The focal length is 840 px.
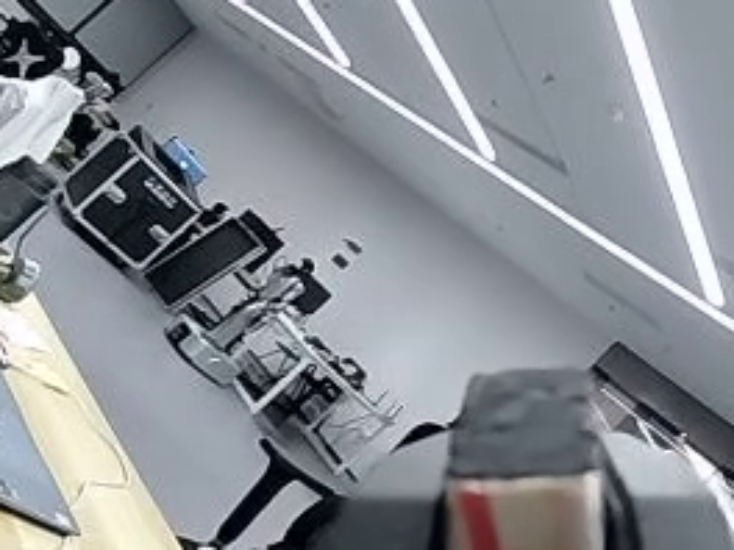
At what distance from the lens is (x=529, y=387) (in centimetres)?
8.6

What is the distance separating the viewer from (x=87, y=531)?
0.92 meters

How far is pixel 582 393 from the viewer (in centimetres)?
8.5

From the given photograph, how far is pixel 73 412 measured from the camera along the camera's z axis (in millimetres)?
1205

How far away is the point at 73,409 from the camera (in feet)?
3.99

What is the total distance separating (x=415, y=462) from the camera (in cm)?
8.5

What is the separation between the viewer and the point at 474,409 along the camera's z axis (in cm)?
8.2

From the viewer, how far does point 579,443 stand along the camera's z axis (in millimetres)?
72
